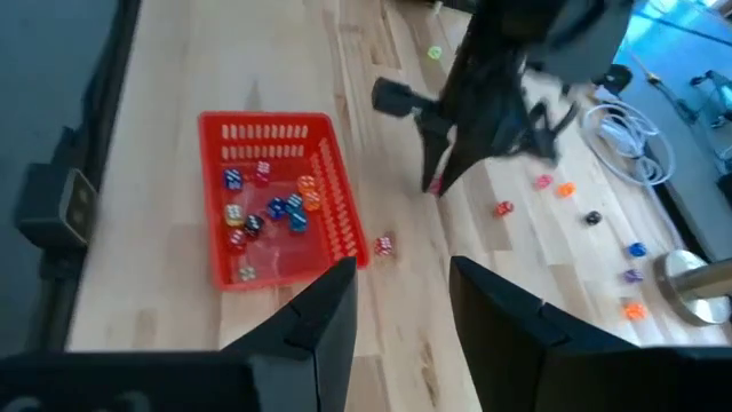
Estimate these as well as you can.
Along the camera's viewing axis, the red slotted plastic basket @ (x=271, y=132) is 34.1 cm out.
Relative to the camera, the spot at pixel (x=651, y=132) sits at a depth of 60.6 cm.
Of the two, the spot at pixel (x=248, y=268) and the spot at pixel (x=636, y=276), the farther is the spot at pixel (x=636, y=276).
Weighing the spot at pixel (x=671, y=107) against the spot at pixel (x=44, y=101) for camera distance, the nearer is the spot at pixel (x=44, y=101).
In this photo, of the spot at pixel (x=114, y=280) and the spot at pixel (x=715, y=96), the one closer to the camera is the spot at pixel (x=114, y=280).
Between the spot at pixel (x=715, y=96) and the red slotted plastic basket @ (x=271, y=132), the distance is 418.8 cm.
